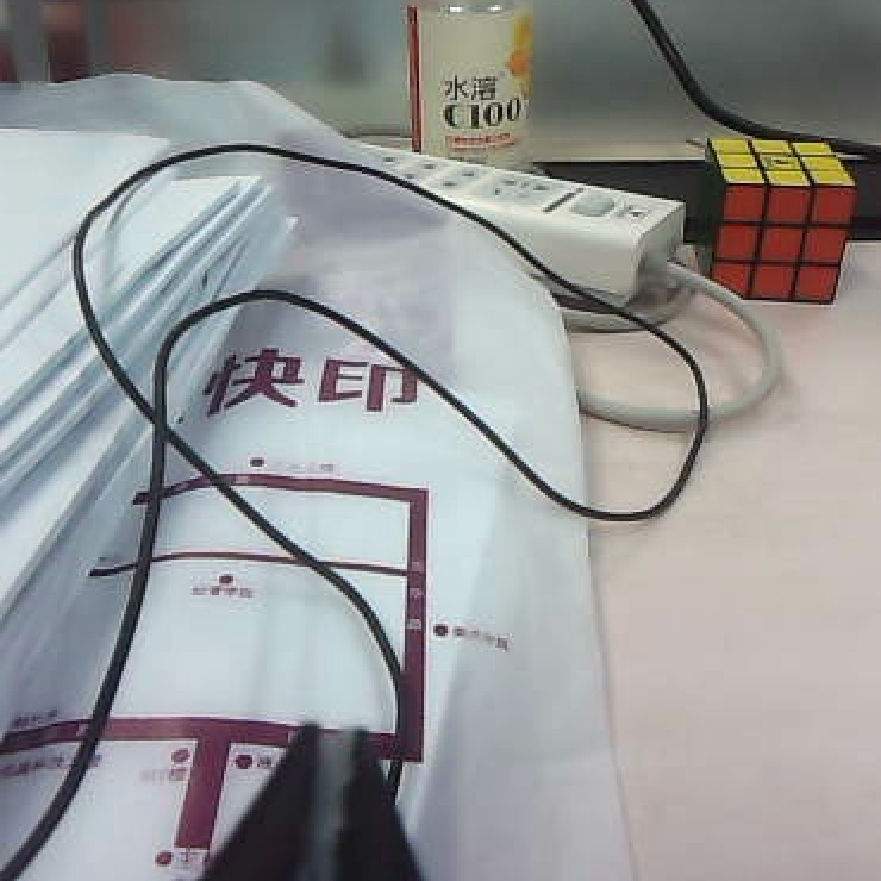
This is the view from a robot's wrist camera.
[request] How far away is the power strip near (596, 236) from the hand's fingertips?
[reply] Distance is 37.9 cm.
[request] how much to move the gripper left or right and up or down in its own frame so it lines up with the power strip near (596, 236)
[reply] Move 7.3 cm right and 11.5 cm down.
